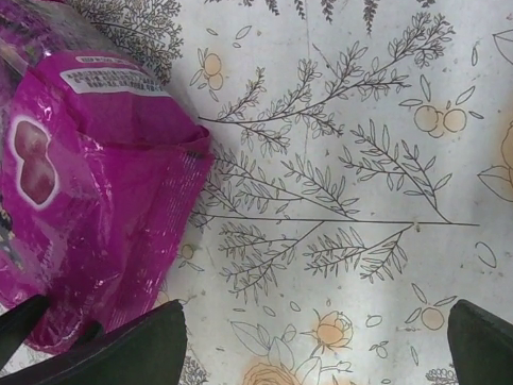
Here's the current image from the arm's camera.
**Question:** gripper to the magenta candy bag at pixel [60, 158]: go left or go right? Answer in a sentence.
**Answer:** For alignment with the magenta candy bag, the direction of travel is left.

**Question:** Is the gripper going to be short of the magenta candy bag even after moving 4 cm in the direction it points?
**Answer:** yes

